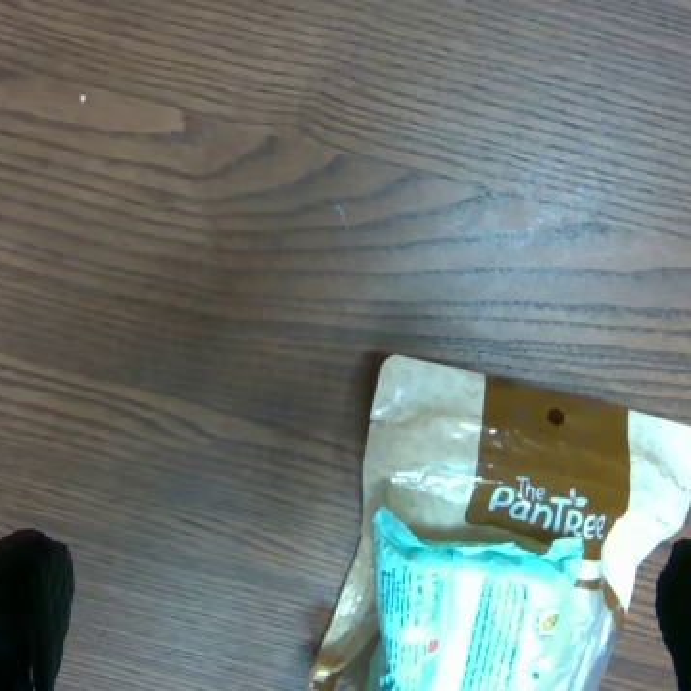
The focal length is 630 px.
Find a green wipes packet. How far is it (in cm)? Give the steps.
Position in the image: (480, 632)
Edges: (380, 598), (571, 601)
Apparent span = sqrt((571 - 380)**2 + (601 - 598)**2) = 191 px
Real span ~ 7.2 cm
Depth = focal length * real span / apparent span = 630 * 7.2 / 191 = 23.7 cm
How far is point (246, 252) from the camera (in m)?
0.270
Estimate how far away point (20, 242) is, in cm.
27.1
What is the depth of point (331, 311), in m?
0.273
